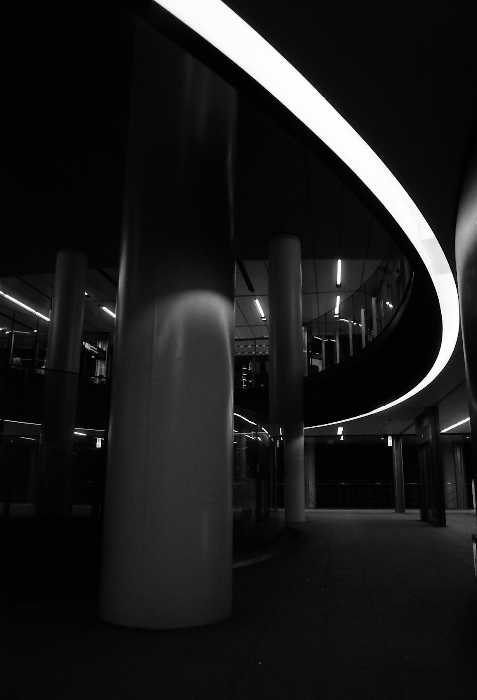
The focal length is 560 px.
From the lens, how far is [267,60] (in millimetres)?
3623

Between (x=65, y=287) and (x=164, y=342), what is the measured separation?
11.2 metres

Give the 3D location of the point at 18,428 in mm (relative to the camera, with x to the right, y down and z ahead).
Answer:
(-2567, 916, 6496)

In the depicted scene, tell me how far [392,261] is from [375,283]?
8.31 feet

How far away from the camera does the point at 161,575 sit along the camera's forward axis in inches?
173

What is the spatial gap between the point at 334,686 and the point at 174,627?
5.16ft

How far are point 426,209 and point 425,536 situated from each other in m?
9.67

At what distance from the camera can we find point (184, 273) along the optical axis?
490cm

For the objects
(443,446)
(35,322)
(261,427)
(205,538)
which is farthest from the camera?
(443,446)

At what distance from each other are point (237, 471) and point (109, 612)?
4485mm

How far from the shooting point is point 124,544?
14.8 ft

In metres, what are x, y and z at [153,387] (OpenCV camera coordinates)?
(-0.72, 0.32, 4.69)

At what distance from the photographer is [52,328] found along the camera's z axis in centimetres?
1494

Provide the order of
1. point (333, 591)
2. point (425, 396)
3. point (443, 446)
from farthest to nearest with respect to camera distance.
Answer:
1. point (443, 446)
2. point (425, 396)
3. point (333, 591)

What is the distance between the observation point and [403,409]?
17.8 metres

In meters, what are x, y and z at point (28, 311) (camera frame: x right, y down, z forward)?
(-9.18, -1.68, 24.30)

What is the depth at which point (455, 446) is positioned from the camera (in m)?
30.8

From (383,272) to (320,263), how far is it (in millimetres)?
5215

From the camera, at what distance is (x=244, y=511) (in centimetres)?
870

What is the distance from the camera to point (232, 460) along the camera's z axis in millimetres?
5184

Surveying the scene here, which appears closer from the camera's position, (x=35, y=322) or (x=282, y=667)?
(x=282, y=667)

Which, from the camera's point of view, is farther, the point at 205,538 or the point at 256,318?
the point at 256,318

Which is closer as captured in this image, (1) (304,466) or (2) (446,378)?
(2) (446,378)
